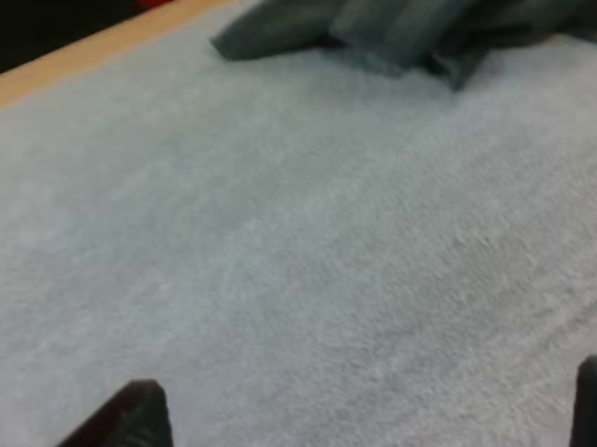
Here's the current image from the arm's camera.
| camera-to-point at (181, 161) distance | 528mm |
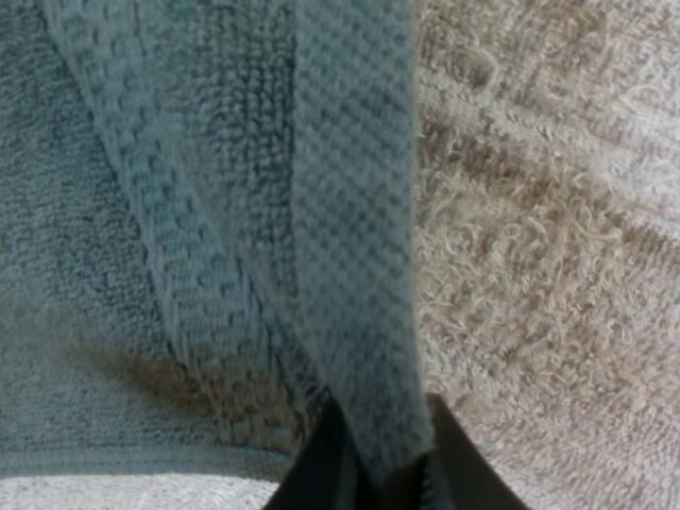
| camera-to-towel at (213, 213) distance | 132mm |
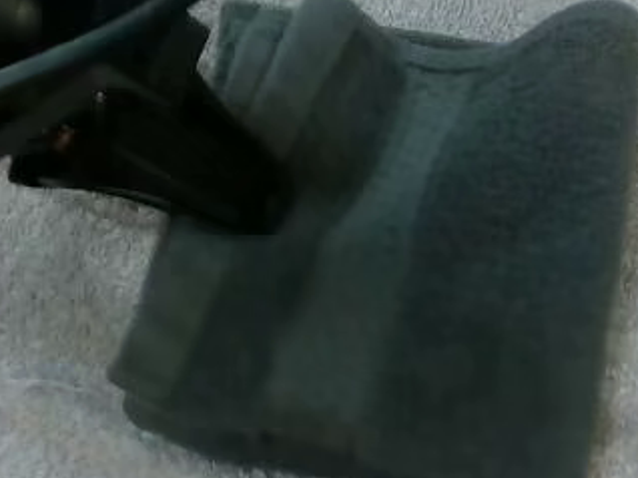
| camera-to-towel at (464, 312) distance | 365mm |
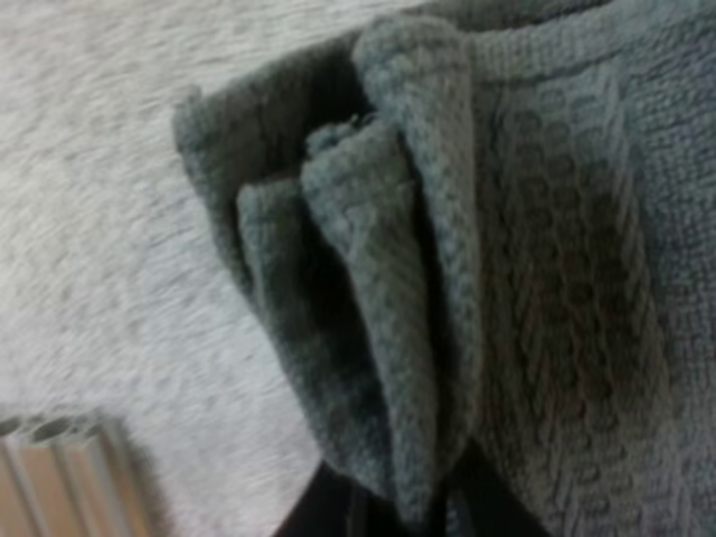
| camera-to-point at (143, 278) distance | 136mm |
